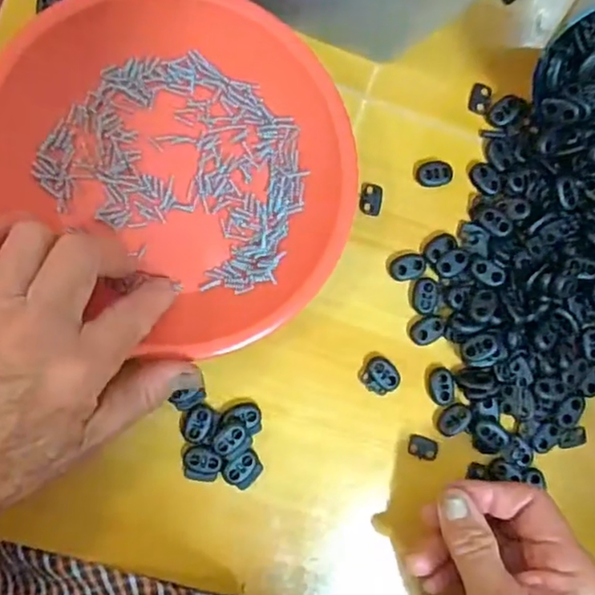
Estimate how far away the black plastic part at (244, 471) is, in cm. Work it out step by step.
Opposite edges: (224, 480), (258, 457)
True size ≈ 2.3 cm
Size in pixels = √((258 − 224)² + (480 − 457)²) = 41 px
Focal length ≈ 610 px
Distance = focal length × true size / size in pixels = 610 × 2.3 / 41 = 34.2 cm
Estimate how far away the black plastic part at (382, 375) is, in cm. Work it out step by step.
Opposite edges: (365, 359), (394, 390)
True size ≈ 2.5 cm
Size in pixels = √((394 − 365)² + (390 − 359)²) = 42 px
Distance = focal length × true size / size in pixels = 610 × 2.5 / 42 = 36.3 cm
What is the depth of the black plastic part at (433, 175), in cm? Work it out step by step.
Opposite edges: (414, 173), (453, 173)
True size ≈ 2.3 cm
Size in pixels = 453 − 414 = 39 px
Distance = focal length × true size / size in pixels = 610 × 2.3 / 39 = 36.0 cm
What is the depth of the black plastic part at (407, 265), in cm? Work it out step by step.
Opposite edges: (388, 267), (425, 267)
True size ≈ 2.2 cm
Size in pixels = 425 − 388 = 37 px
Distance = focal length × true size / size in pixels = 610 × 2.2 / 37 = 36.3 cm
